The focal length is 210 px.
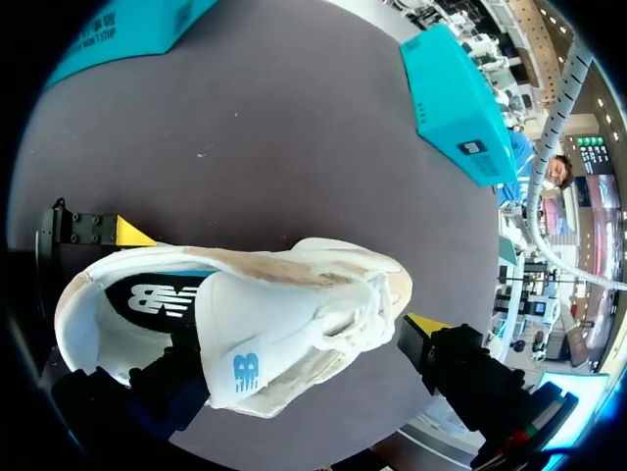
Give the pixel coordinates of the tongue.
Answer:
[265,334]

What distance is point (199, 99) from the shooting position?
138 mm

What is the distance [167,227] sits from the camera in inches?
5.30

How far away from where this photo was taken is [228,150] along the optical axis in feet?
0.527

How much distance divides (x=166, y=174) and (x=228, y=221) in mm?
76

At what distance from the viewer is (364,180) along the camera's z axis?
0.242 metres

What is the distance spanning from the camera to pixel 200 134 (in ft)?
0.474

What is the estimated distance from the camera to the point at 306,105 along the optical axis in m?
0.200

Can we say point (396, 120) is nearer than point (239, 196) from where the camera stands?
No

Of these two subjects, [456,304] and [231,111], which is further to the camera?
[456,304]

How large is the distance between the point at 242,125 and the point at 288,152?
5.6 centimetres

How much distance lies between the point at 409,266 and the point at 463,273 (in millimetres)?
237

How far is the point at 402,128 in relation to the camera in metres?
0.288

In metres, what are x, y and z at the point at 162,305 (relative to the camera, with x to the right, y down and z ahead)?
(-0.115, 0.045, 0.103)

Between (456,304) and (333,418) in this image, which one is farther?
(456,304)

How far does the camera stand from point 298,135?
0.644 ft

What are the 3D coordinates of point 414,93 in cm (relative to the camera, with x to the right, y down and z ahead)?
(17.1, -29.1, 30.5)

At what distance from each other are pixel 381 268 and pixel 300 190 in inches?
4.22
